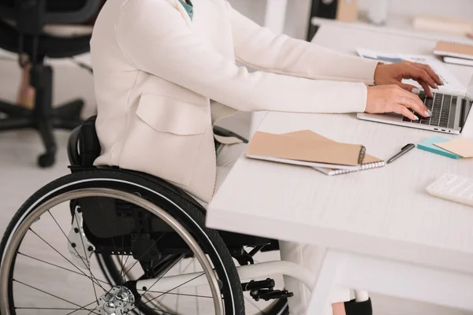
size check: the blue sticky note or the wheel spoke near column 84, row 253, which wins?
(A) the wheel spoke
(B) the blue sticky note
=> A
Planning a pinch grasp on the blazer pocket near column 165, row 138: how wide is it?
(A) 17 cm
(B) 11 cm
(C) 28 cm
(D) 7 cm
=> A
Roughly how long would you say the spiral notebook near column 309, row 152 is?
(A) 24 cm
(B) 79 cm
(C) 142 cm
(D) 44 cm
=> A
